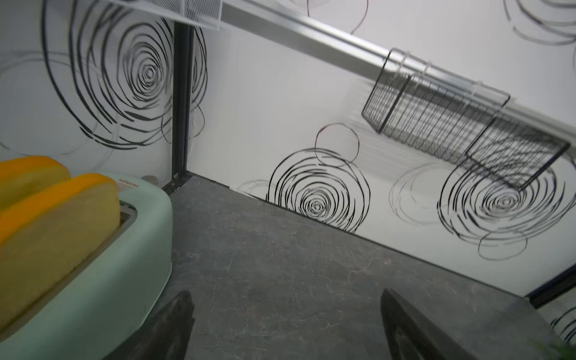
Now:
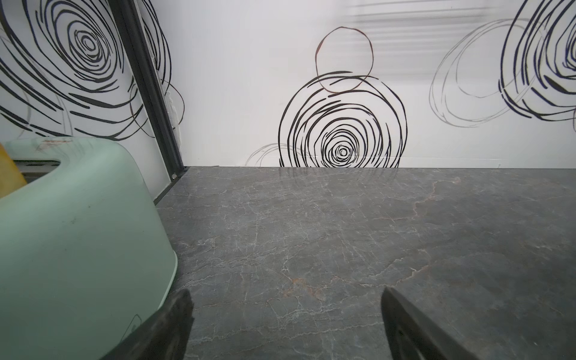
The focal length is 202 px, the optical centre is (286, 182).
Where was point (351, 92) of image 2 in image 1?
[336, 168]
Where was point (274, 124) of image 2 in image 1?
[271, 166]
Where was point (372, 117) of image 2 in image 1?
[345, 191]
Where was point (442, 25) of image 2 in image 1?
[410, 152]
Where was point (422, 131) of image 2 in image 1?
[378, 214]
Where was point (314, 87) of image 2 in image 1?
[310, 153]
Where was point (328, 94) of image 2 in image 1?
[319, 163]
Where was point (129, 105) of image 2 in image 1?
[161, 118]
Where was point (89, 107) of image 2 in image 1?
[134, 120]
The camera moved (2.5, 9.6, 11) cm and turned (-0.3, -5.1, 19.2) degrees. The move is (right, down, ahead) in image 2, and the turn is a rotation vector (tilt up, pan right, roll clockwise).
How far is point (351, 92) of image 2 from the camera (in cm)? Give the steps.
Match in image 1: (336, 168)
Lens distortion: small, but non-square pixels can throw off triangulation
Depth: about 45.7 cm
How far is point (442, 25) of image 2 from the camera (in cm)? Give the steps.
Match in image 1: (410, 152)
Lens distortion: small, but non-square pixels can throw off triangulation
Depth: about 38.9 cm
